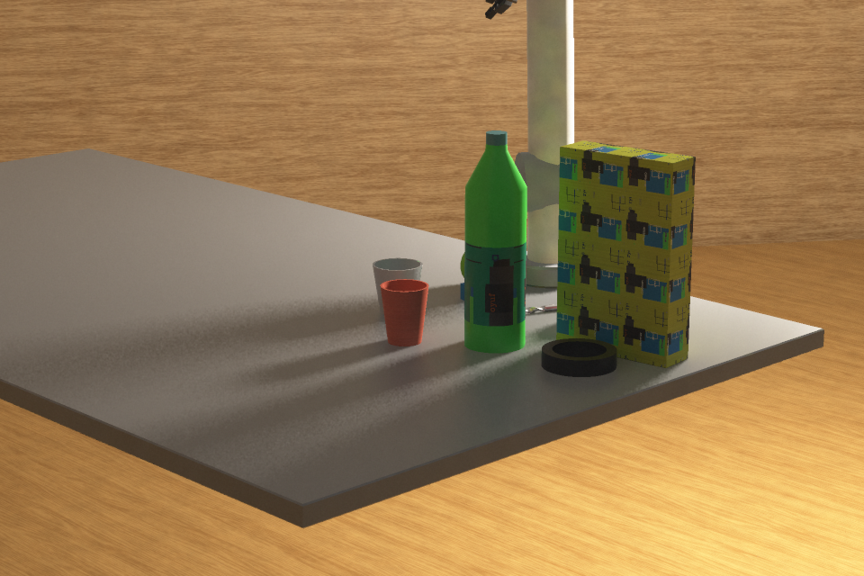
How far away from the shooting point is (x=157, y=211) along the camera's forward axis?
3.596m

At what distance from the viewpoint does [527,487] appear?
4.293 meters

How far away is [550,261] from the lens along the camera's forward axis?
308.8cm

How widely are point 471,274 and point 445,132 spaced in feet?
11.440

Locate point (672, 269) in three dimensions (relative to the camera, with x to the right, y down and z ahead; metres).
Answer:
(0.331, -0.025, 2.638)

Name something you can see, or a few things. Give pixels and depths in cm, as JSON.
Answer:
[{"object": "bottle", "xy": [495, 251], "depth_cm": 269.8}]

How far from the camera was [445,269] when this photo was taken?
3190 millimetres

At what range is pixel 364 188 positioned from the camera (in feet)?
20.275

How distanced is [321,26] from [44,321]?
128.21 inches

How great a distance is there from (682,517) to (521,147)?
233.3cm

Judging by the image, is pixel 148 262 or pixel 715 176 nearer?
pixel 148 262

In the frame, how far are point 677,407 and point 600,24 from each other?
1771mm

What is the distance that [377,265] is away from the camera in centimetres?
293.6

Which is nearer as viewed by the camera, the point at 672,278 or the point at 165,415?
the point at 165,415

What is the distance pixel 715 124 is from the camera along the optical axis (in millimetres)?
6333

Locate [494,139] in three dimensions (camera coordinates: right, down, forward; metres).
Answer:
(0.087, -0.208, 2.685)

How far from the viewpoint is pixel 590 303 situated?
272.7cm

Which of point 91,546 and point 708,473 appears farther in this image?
point 708,473
